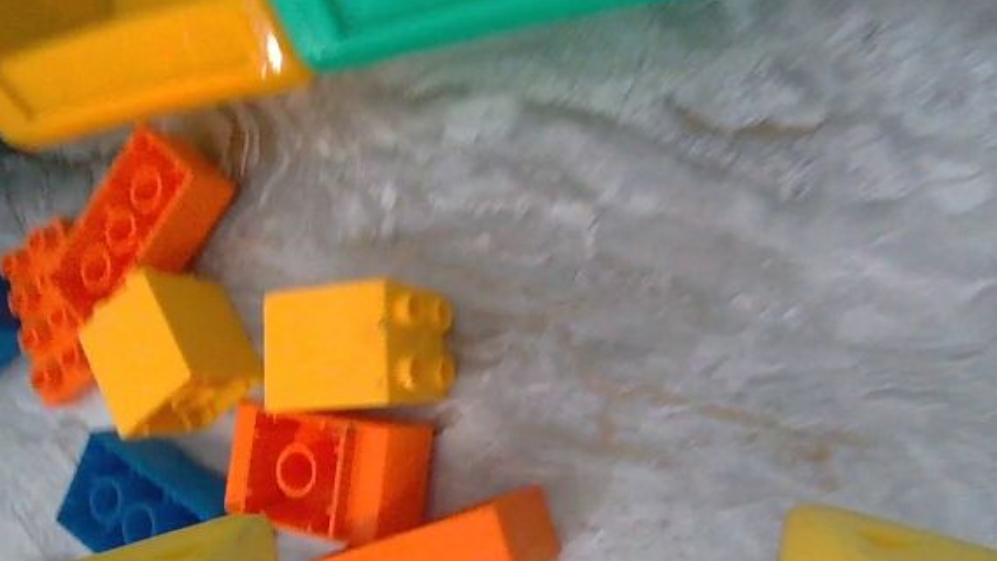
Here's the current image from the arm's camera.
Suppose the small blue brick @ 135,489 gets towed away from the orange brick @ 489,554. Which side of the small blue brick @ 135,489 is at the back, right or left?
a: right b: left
a
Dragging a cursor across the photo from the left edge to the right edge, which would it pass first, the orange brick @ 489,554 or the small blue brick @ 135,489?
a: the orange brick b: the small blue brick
b
